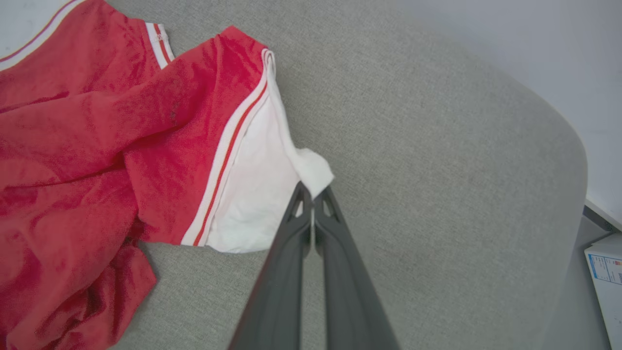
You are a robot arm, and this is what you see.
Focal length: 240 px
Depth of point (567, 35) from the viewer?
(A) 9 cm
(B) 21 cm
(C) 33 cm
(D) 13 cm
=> (C) 33 cm
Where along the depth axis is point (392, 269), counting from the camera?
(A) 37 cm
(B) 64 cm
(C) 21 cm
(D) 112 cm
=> (C) 21 cm
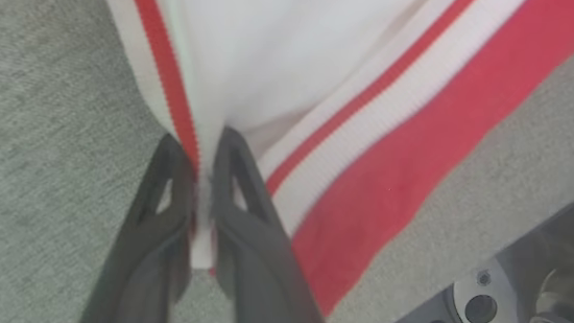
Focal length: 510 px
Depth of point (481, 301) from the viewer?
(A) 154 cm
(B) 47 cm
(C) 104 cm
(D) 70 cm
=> (B) 47 cm
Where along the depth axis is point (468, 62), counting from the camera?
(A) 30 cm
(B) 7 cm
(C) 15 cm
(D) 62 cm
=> (C) 15 cm
